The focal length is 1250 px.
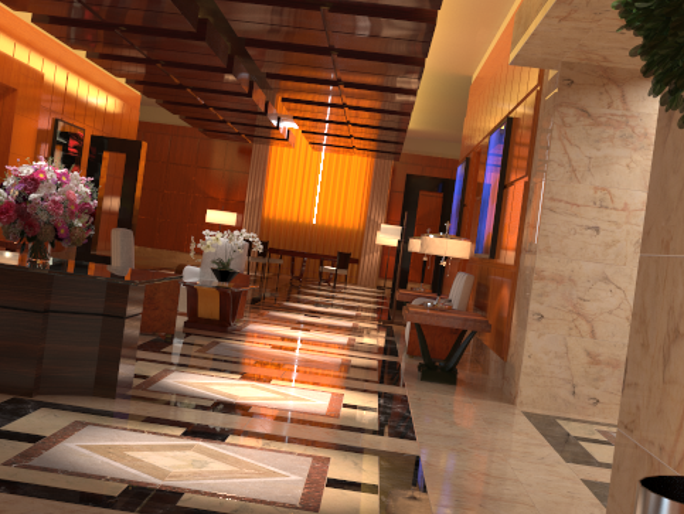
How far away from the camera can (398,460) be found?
6666mm

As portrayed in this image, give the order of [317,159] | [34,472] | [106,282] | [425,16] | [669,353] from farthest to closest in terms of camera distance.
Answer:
[317,159]
[425,16]
[106,282]
[34,472]
[669,353]

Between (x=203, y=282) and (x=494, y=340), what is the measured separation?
325cm

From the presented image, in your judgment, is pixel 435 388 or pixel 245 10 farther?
pixel 245 10

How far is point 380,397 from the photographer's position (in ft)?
30.7

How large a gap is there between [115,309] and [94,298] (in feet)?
0.48

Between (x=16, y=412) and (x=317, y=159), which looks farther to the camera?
(x=317, y=159)

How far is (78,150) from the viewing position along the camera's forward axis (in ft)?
75.1

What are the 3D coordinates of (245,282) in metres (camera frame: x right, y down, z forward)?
(-1.15, 0.30, 14.91)

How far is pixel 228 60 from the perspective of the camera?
704 inches

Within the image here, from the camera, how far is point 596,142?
996 cm

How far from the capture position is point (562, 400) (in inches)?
393

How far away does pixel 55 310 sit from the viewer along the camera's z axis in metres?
7.22

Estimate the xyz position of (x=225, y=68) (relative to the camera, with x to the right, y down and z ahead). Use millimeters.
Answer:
(-1666, -2701, 17877)

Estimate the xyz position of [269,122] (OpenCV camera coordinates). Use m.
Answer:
(-1.44, -2.68, 24.94)

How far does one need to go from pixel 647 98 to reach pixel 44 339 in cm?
525

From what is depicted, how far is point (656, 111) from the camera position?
995 cm

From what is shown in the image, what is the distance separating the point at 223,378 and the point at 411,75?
7.54 meters

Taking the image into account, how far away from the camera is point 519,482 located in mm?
6537

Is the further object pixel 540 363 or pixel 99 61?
pixel 99 61

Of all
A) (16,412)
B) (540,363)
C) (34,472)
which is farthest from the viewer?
(540,363)

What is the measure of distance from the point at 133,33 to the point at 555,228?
23.0 ft

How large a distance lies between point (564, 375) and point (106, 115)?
1681 cm
